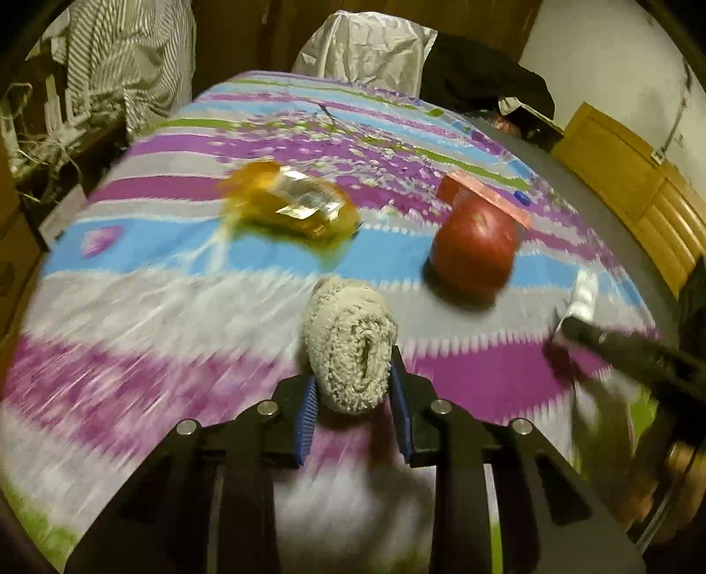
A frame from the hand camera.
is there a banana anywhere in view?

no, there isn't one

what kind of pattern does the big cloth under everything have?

it has wide stripes in purple, blue, grey and green, with some floral-looking bits.

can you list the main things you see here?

there's a rolled-up pale knit item in the gripper, a round red fruit, a small pinkish-red box, a shiny yellow-orange packet and a small white object on a striped cloth.

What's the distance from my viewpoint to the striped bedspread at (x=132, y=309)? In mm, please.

121 mm

